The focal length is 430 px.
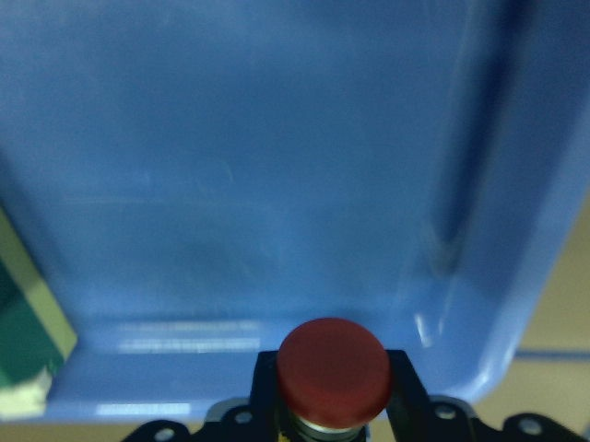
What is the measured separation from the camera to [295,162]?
17.4cm

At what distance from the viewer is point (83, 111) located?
6.35 inches

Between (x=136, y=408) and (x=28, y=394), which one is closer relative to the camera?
(x=28, y=394)

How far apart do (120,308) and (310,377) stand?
0.128m

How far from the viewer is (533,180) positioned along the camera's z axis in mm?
156

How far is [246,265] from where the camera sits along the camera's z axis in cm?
20.3

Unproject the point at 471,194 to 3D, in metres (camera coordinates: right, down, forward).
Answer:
(0.075, -0.012, 0.184)

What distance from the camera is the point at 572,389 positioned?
26.4 cm

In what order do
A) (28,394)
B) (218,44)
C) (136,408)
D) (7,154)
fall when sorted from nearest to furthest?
(218,44), (7,154), (28,394), (136,408)

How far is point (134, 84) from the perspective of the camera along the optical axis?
0.512 ft

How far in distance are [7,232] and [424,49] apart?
18.6cm

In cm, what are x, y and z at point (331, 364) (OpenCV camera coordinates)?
(1.1, 4.5, 13.6)

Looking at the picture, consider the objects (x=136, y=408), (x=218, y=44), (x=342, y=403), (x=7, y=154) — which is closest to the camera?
(x=342, y=403)

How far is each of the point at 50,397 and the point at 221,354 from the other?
3.50 inches

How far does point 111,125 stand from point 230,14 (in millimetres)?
63

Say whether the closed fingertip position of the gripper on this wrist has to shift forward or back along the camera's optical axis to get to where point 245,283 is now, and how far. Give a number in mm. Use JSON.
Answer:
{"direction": "forward", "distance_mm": 49}

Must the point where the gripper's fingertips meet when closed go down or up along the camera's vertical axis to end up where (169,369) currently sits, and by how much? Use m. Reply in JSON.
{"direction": "down", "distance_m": 0.022}

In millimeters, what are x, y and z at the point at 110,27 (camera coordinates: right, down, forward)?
(-64, -67, 145)

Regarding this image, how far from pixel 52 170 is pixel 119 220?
0.108ft

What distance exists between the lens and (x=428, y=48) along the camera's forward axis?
0.495 ft

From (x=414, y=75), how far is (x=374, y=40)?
0.064 feet

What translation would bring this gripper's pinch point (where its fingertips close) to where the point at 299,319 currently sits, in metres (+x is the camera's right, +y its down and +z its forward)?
(-0.012, -0.007, 0.064)

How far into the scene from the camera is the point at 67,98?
15.9 cm

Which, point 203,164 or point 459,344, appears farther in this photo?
point 459,344

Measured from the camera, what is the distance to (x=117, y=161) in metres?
0.173

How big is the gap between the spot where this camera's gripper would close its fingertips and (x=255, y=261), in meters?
0.065
